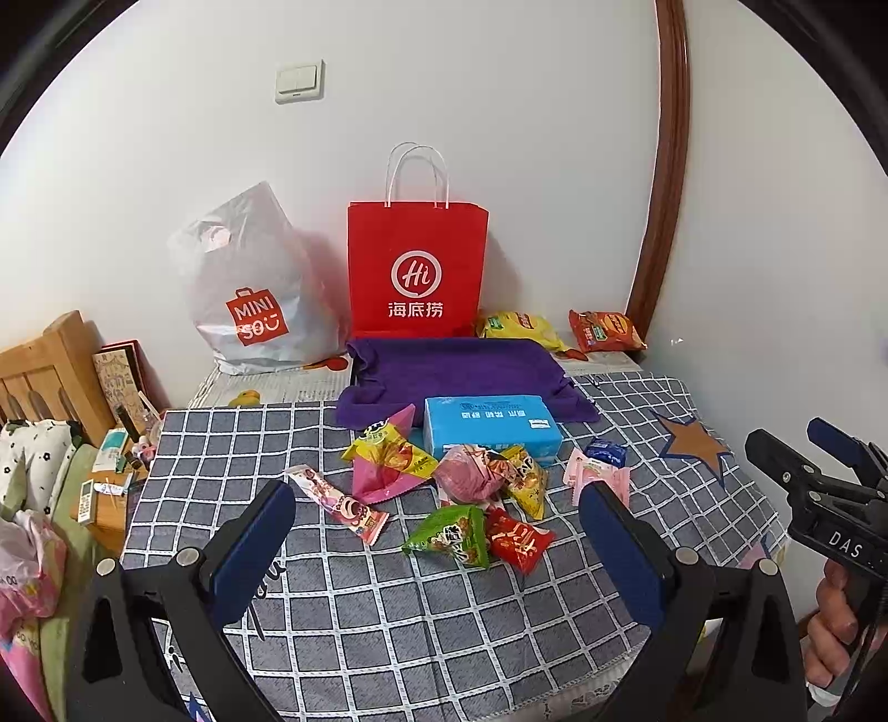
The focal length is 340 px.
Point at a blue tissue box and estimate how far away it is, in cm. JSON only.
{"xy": [494, 422], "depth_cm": 38.9}
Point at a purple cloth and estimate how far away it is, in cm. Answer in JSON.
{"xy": [395, 372], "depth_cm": 56.9}
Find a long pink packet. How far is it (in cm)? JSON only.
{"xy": [343, 507], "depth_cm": 31.8}
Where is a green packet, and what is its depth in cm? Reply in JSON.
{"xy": [451, 530], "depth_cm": 27.5}
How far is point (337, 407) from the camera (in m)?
0.446
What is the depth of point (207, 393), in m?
0.484
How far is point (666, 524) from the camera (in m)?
0.321
